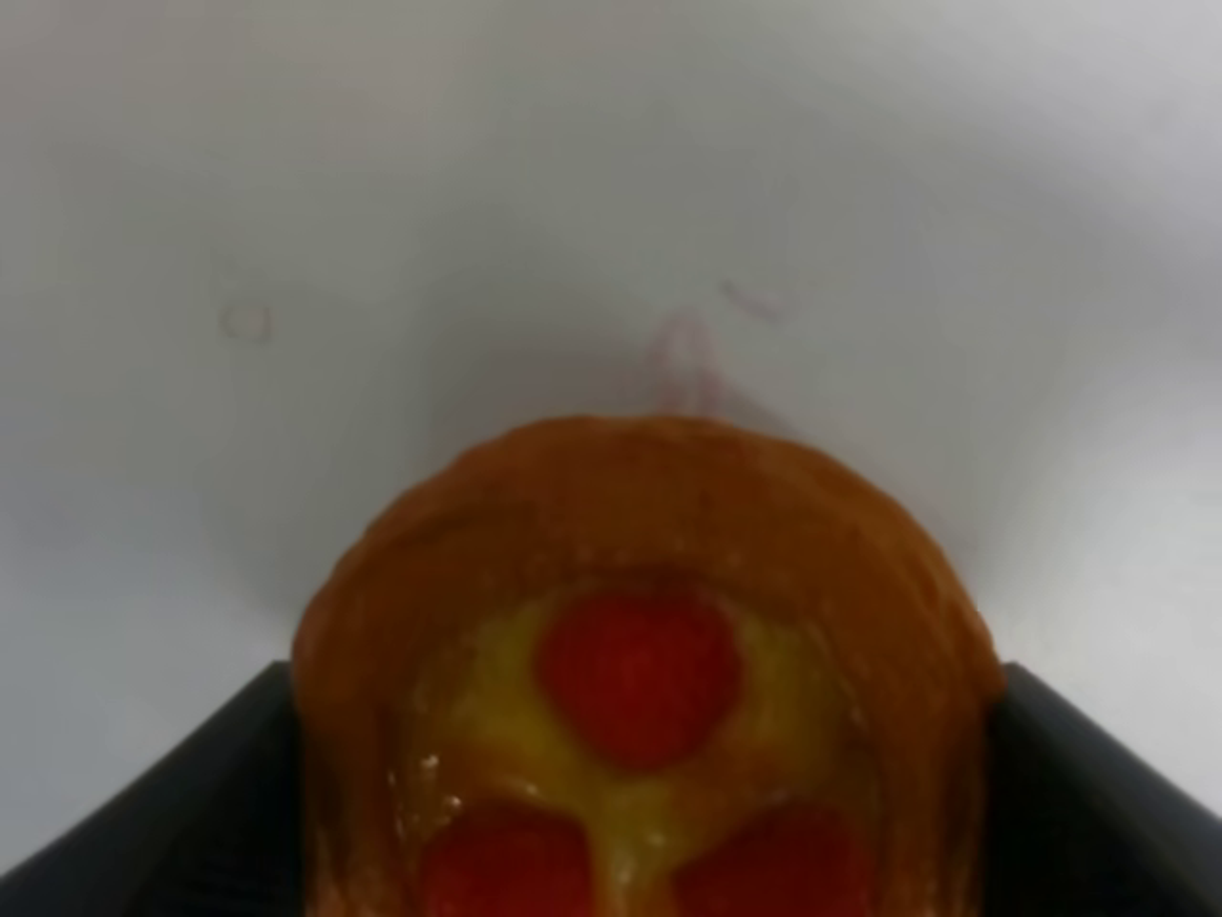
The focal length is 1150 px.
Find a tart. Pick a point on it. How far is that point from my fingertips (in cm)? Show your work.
Where the fingertips would meet: at (651, 761), depth ≈ 12.0 cm
Tart: at (638, 650), depth ≈ 9.6 cm
Ahead = object depth - fingertip depth = 9.6 - 12.0 = -2.4 cm
Right of the fingertips ≈ -0.2 cm
Down from the fingertips ≈ -1.5 cm
Distance = sqrt(ahead^2 + right^2 + down^2) = sqrt((-2.4)^2 + (-0.2)^2 + (-1.5)^2) = 2.8 cm
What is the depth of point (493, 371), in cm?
11.3
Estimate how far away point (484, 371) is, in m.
0.113
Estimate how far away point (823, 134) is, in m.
0.107
